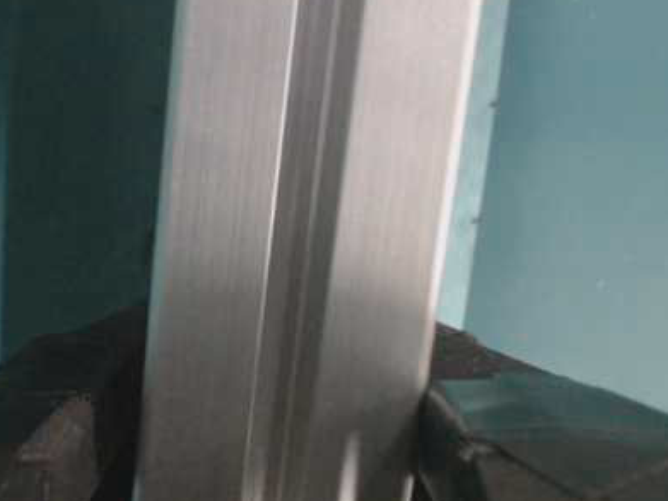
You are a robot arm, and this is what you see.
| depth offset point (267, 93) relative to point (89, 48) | -6.8 centimetres |
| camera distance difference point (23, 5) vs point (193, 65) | 6.7 centimetres |
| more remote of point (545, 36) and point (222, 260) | Point (545, 36) |
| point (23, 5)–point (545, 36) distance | 8.7 centimetres |
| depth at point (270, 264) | 11.2 centimetres |
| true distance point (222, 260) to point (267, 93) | 1.7 centimetres |
